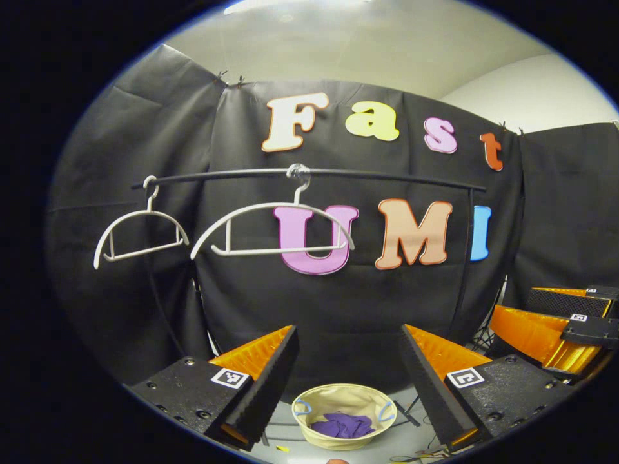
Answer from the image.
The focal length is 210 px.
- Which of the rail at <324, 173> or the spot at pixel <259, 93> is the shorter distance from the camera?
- The rail at <324, 173>
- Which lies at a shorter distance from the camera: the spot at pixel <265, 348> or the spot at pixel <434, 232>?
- The spot at pixel <265, 348>
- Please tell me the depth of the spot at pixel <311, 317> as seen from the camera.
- 721mm
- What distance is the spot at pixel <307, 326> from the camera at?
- 721mm
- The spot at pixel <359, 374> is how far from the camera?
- 751mm
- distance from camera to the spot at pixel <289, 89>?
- 745mm
